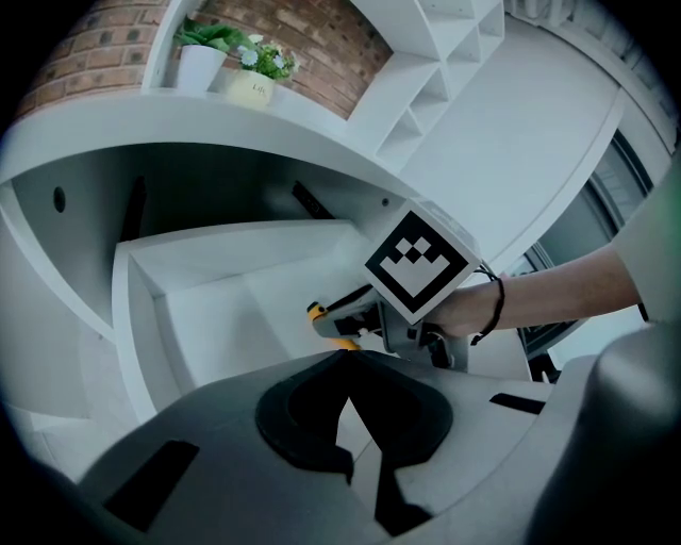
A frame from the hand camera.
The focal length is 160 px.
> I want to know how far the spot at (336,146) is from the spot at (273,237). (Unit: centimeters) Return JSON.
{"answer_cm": 15.4}
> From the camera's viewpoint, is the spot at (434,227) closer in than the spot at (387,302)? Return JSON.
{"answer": true}
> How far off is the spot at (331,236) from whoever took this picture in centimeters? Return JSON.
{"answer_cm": 29.2}
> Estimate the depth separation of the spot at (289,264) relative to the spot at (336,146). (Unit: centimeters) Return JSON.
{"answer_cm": 19.4}
